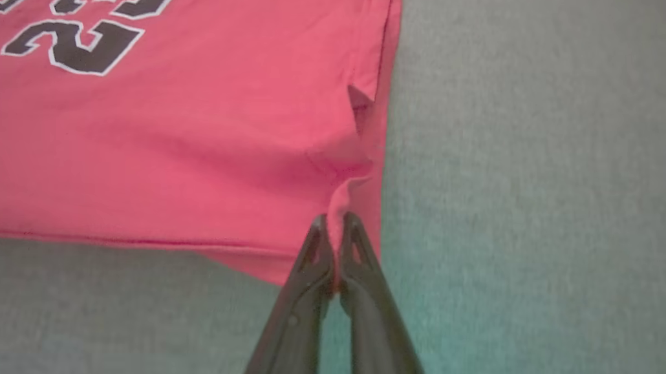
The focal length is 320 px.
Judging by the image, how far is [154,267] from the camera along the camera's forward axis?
14.1cm

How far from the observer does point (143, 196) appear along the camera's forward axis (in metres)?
0.140

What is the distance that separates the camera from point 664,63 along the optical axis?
204 mm

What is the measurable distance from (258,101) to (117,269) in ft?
0.337

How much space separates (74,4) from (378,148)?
216mm

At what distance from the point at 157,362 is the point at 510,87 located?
0.743 ft

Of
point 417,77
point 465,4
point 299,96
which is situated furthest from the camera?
point 465,4

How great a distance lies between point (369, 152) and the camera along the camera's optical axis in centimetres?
15.7

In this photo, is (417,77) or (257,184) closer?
(257,184)

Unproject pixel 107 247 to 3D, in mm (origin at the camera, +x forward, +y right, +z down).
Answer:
(144, -105, 28)

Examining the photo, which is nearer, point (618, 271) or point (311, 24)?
point (618, 271)

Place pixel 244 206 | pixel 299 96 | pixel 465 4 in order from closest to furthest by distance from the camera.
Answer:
pixel 244 206, pixel 299 96, pixel 465 4

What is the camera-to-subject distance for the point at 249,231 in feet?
0.434

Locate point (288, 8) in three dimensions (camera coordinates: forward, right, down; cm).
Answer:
(20.0, -2.8, -11.1)

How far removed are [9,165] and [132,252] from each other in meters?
0.073

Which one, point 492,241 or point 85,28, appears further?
point 85,28

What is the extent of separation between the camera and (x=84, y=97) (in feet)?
0.536

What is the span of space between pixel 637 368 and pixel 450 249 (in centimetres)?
9.0

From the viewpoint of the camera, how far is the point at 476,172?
0.526ft

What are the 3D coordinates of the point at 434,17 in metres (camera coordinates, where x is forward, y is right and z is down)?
(0.210, 0.066, -0.110)

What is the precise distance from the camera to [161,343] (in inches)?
5.15

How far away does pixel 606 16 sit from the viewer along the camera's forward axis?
223 mm

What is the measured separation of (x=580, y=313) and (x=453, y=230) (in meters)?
0.064
